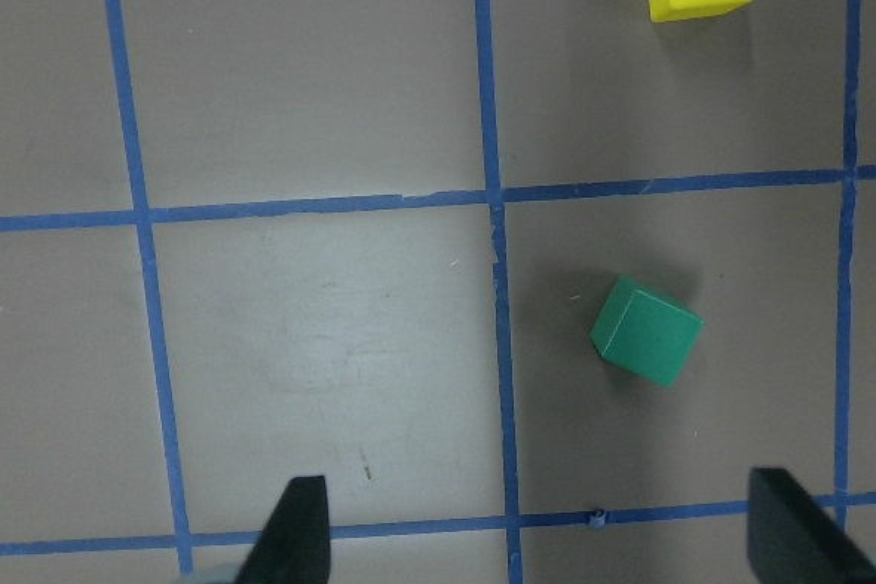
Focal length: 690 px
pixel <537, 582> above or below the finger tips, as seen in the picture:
Below.
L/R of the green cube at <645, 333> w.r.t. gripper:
Right.
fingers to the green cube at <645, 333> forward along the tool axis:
0.270 meters.
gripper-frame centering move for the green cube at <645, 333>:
0.092 meters right, 0.030 meters down.
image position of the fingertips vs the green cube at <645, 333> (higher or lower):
Lower.
